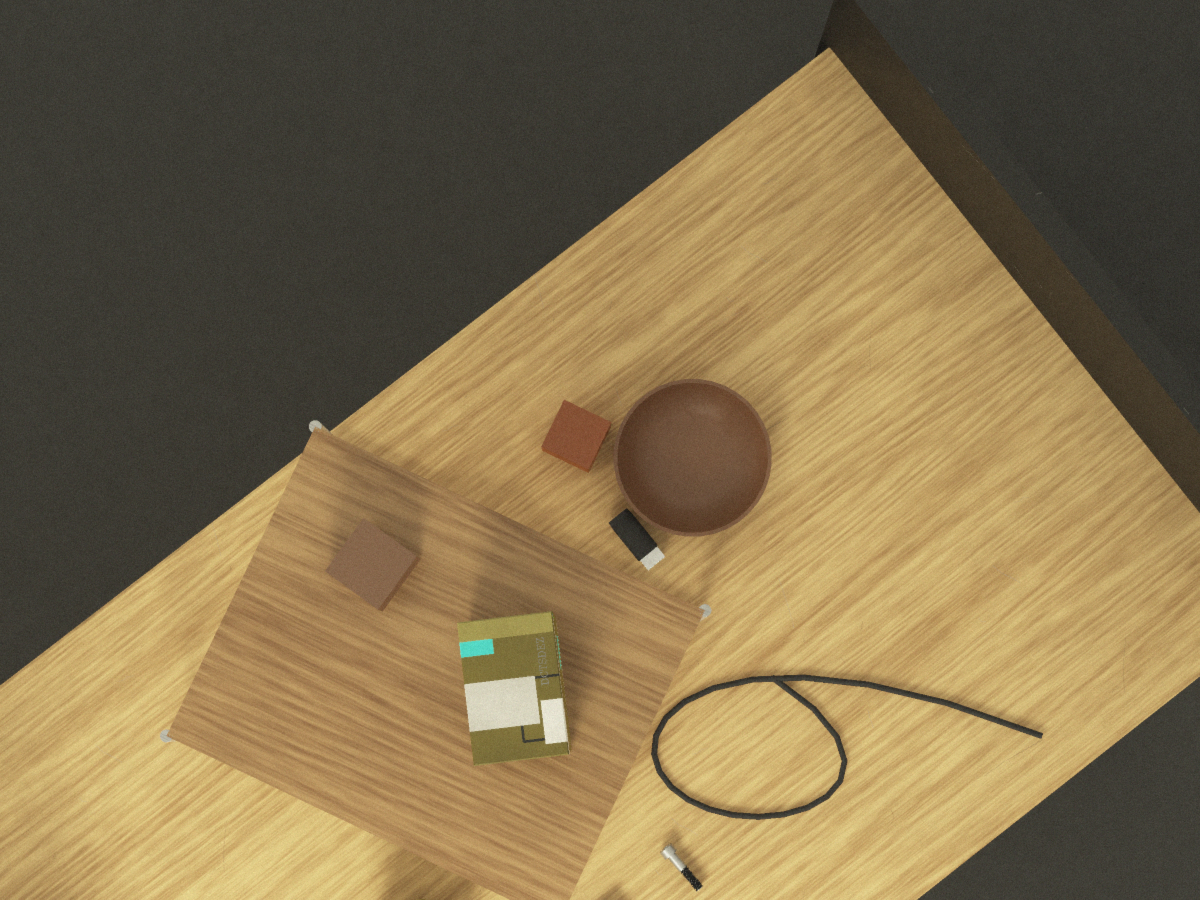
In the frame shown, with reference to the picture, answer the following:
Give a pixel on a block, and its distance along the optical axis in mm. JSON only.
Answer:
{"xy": [576, 436], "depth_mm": 2292}

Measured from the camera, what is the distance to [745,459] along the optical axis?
2.322 meters

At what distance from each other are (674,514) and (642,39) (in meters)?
0.850

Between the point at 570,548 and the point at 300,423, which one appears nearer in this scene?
the point at 570,548

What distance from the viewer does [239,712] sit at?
6.963 ft

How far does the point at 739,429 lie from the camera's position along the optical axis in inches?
91.42

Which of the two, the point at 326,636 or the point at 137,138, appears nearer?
the point at 326,636

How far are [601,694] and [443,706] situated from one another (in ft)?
0.370

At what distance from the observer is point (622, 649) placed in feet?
6.974

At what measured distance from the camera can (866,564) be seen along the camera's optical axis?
7.626ft

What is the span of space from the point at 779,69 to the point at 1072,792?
2.571 feet

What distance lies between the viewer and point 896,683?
231.7cm

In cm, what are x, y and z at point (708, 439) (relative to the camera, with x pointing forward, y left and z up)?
(232.8, -8.5, 0.8)

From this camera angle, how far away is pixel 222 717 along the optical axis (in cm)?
212.2

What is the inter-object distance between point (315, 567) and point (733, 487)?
0.366m

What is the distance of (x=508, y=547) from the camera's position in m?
2.131

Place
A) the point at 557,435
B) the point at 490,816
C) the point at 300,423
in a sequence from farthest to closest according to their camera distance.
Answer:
the point at 300,423 → the point at 557,435 → the point at 490,816

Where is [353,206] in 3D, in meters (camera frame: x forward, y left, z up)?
(3.012, 0.249, 0.246)

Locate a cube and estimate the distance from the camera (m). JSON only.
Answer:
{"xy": [372, 565], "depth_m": 2.084}
